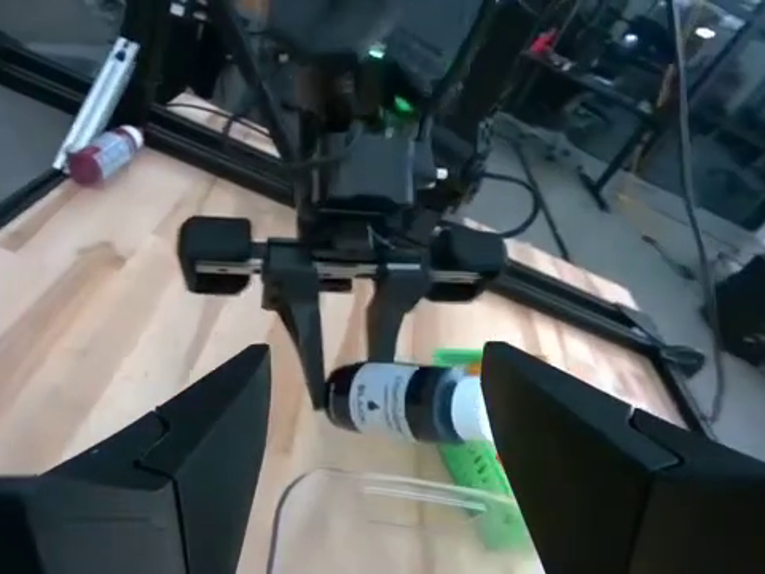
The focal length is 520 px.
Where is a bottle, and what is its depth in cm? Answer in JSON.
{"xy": [394, 399], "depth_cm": 24.8}
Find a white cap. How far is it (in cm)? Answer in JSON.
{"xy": [472, 423], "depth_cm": 22.9}
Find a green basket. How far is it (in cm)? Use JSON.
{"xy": [472, 459], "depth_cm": 38.2}
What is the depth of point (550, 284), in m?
0.702
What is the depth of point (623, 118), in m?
4.273
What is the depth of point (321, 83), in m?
0.270
